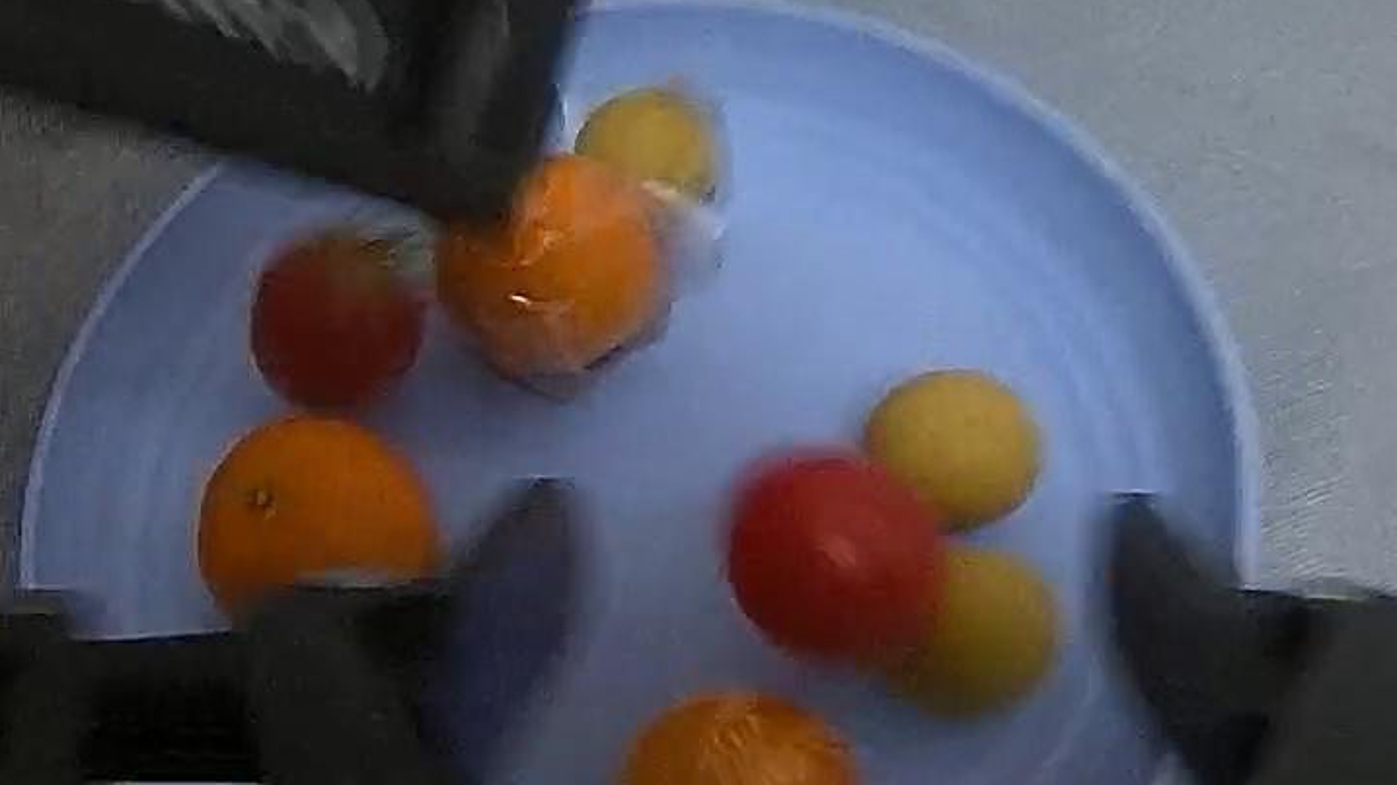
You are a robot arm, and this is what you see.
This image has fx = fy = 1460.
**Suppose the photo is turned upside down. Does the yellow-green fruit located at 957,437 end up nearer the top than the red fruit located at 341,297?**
yes

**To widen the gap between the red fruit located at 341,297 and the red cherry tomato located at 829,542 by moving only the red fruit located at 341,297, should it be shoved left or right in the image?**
left

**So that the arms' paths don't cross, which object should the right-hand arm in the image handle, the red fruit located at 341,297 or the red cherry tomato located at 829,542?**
the red cherry tomato

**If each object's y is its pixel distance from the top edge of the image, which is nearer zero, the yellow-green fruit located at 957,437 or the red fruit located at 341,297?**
the red fruit

